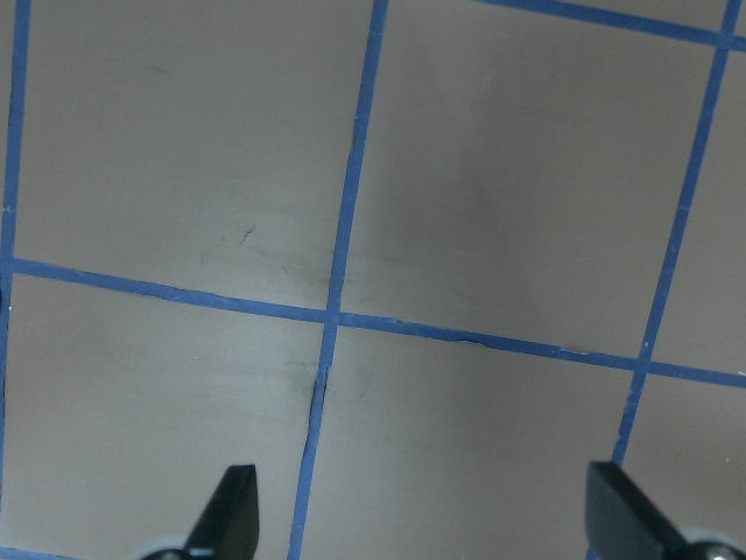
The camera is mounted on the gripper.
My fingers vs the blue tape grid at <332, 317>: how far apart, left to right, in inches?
1.8 in to the left
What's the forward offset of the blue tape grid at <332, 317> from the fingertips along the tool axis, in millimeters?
approximately 246 mm
